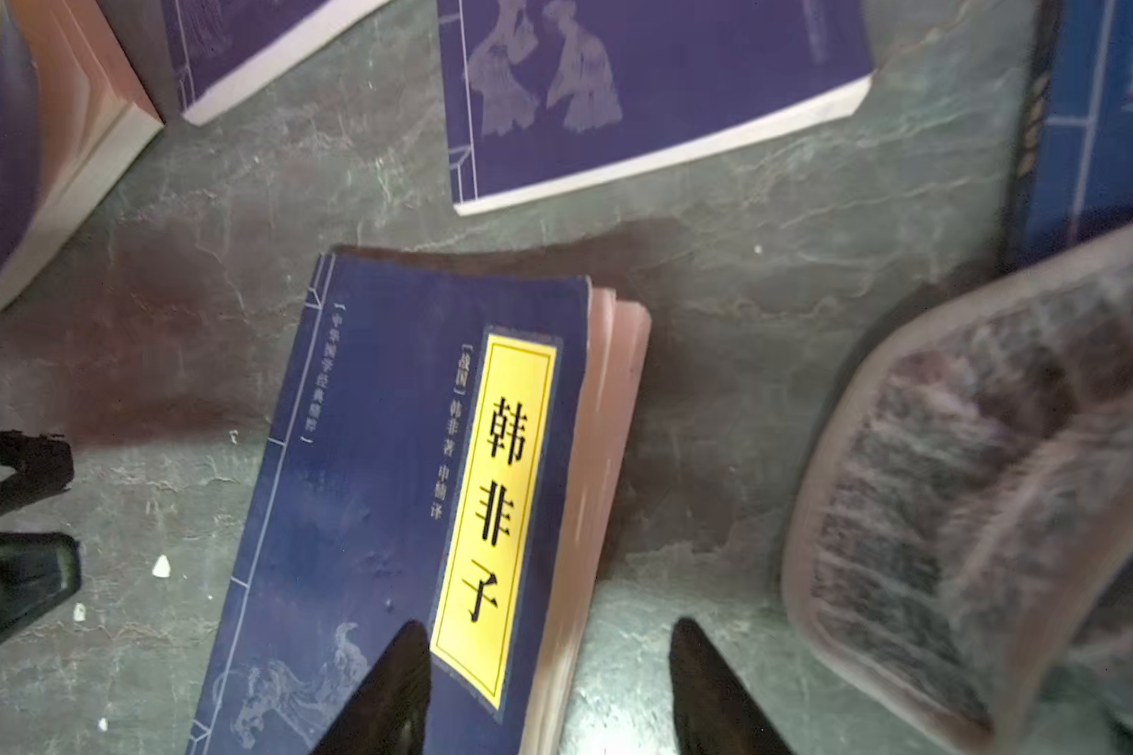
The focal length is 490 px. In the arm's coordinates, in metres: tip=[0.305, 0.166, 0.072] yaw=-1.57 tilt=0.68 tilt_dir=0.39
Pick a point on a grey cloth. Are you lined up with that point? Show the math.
Grey cloth: pixel (986, 512)
Spot straight below the gripper: (608, 584)
Gap right in the picture ≈ 0.092 m
Gap up in the picture ≈ 0.025 m
Picture right, in the arm's axes = (cos(yaw), sin(yaw)) = (cos(-1.57), sin(-1.57)) = (0.001, -1.000)
Picture up, in the arm's axes = (-sin(yaw), cos(yaw)) = (1.000, 0.001)
Move = gap right × picture right + gap up × picture up = 0.092 × (0.001, -1.000) + 0.025 × (1.000, 0.001) = (0.025, -0.092) m
New position = tip + move = (0.305, 0.166) + (0.025, -0.092) = (0.330, 0.074) m
Length of the move = √(0.025² + (-0.092)²) = 0.095 m
Lined up (within 0.02 m)? 0.095 ≥ 0.02, so no
